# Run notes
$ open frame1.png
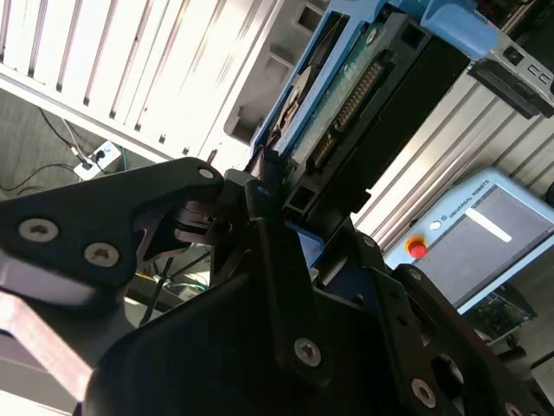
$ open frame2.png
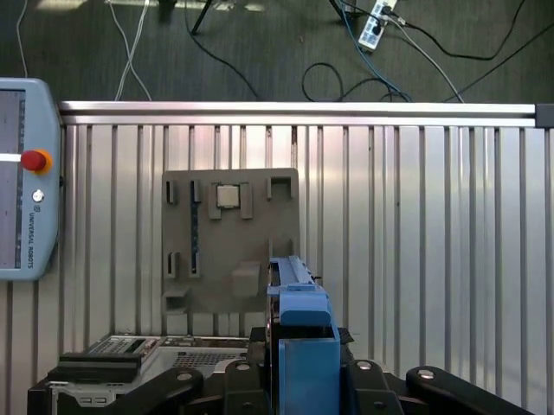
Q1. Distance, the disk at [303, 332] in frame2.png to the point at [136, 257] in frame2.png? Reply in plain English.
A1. Close to 46.1 centimeters.

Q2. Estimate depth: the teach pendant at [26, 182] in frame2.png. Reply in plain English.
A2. Depth: 49.4 centimeters.

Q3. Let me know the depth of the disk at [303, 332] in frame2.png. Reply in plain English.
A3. Close to 12.7 centimeters.

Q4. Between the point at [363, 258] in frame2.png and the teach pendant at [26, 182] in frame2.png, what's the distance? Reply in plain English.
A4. Close to 51.3 centimeters.

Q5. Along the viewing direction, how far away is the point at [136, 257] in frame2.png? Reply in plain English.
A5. Depth: 52.9 centimeters.

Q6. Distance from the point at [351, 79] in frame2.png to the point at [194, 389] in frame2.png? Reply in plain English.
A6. Straight line: 145.6 centimeters.

